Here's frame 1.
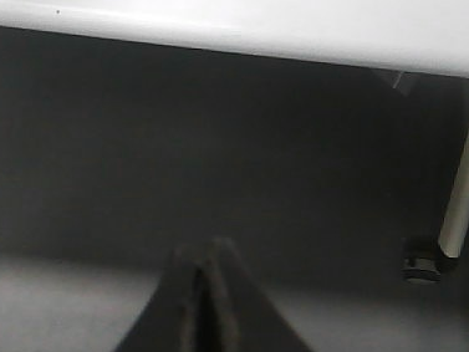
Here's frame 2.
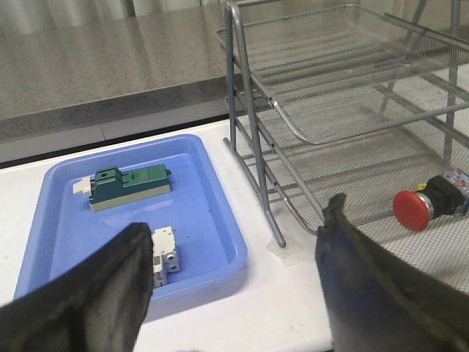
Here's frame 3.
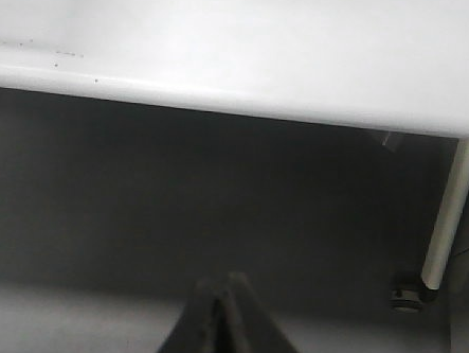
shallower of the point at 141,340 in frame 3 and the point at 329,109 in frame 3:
point at 329,109 in frame 3
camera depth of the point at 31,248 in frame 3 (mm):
1058
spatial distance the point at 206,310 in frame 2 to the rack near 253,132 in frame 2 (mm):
211
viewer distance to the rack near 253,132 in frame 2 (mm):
446
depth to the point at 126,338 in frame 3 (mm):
1014
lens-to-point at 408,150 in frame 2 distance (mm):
539
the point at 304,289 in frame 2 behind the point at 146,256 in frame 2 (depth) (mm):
295
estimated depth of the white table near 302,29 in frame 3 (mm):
406
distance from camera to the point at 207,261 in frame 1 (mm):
104
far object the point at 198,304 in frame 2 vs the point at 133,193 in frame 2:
point at 133,193 in frame 2
